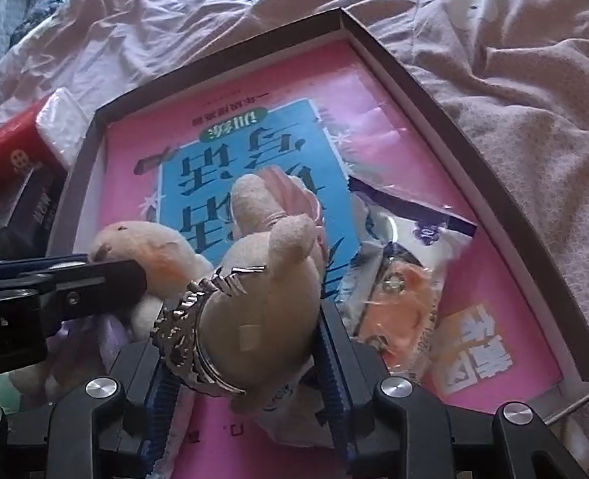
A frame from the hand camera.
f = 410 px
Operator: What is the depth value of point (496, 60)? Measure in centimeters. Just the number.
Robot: 23.0
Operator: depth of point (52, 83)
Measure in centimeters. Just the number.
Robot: 52.0
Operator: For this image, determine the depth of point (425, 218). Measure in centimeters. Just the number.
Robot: 16.4
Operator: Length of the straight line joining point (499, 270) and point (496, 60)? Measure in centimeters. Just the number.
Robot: 15.6
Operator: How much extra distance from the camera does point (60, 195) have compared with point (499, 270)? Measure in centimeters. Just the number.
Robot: 9.4
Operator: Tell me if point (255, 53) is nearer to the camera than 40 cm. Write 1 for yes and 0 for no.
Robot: 1
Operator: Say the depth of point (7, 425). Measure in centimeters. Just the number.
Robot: 6.3
